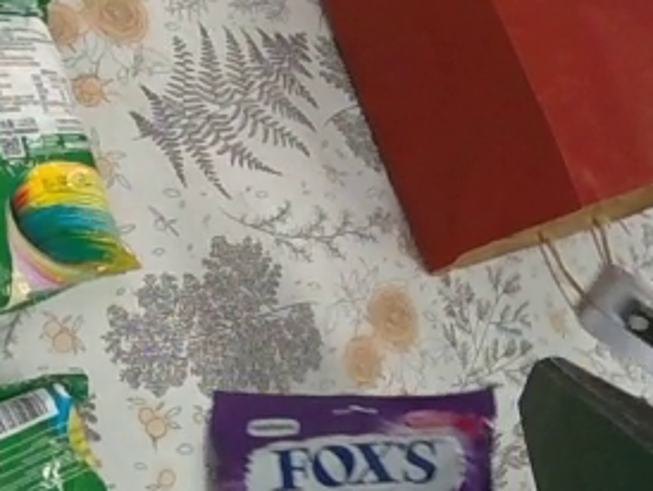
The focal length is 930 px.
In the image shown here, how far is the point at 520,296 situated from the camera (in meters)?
0.642

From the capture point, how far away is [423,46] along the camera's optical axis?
56.3cm

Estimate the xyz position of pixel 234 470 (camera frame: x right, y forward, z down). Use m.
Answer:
(-0.042, 0.423, 0.103)

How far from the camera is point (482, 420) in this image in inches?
16.74

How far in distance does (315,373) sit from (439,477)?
11.2 cm

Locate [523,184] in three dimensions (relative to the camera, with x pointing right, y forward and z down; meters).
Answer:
(0.110, 0.531, -0.034)

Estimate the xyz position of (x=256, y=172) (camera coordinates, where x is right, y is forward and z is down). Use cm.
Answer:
(-4.1, 52.8, -4.1)

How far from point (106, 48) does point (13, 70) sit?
0.083m

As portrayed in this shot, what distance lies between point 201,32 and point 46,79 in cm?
13.4

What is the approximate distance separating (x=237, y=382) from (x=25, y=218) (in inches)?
5.46

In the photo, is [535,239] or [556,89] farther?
[535,239]

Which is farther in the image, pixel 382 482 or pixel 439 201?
pixel 439 201

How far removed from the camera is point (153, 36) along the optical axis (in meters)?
0.515

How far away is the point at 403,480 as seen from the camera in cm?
41.4

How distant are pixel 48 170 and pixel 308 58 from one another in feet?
0.745

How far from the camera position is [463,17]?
539 millimetres

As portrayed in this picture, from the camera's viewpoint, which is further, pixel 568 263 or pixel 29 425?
pixel 568 263

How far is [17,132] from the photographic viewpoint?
0.406 metres

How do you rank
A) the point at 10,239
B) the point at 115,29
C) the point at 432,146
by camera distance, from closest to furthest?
the point at 10,239 → the point at 115,29 → the point at 432,146

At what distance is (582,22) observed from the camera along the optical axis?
57.5 cm

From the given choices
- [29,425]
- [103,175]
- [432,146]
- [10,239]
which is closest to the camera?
[29,425]

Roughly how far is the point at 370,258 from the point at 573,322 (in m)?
0.190

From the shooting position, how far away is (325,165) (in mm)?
566
